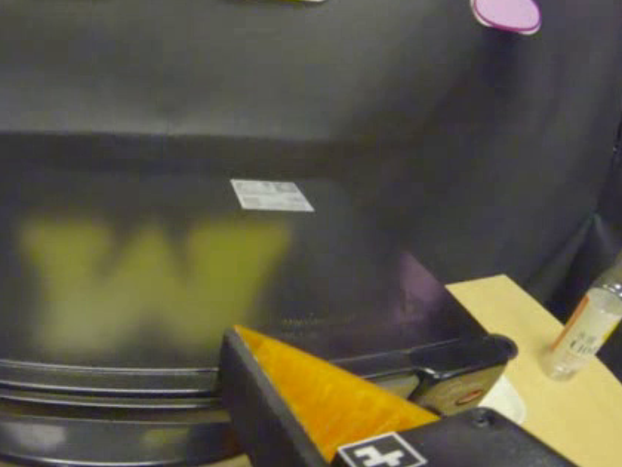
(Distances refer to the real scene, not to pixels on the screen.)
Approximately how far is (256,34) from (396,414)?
1.538ft

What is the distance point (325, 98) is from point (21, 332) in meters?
0.46

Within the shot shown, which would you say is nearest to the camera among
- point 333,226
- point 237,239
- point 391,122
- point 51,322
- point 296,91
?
point 51,322

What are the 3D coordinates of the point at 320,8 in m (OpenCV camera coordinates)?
(0.031, -0.283, 0.491)

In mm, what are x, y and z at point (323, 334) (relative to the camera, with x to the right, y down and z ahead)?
(8, 48, 198)

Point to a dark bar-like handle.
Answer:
(101,444)

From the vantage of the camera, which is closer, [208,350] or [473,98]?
[208,350]

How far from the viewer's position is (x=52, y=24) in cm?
37.0

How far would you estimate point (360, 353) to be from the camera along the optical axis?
191mm

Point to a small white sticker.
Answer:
[273, 196]

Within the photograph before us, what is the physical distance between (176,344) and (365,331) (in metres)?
0.08

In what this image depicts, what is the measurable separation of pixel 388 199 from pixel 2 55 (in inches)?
20.22

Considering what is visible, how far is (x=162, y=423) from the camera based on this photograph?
0.15m

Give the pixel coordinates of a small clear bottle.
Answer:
(597, 307)

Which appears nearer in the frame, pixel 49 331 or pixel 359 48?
pixel 49 331

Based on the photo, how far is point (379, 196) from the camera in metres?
0.64

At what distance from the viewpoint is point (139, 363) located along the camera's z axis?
159 millimetres

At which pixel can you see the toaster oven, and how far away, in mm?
[107,280], 198 mm

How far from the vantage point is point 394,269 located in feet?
0.85

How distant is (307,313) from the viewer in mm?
209

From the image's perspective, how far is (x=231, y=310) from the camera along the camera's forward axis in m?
0.20
